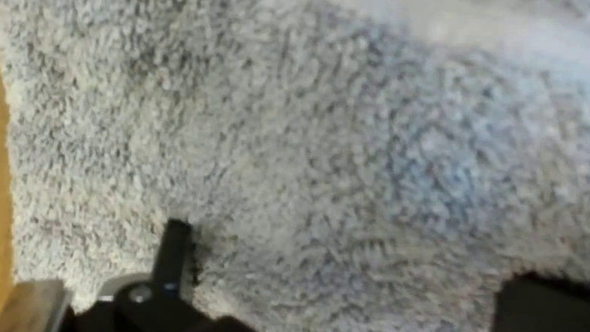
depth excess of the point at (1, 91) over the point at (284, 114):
33 millimeters.
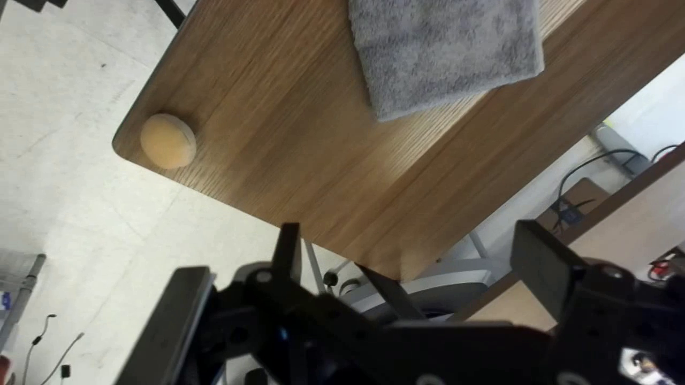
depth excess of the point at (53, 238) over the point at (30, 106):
242 millimeters.
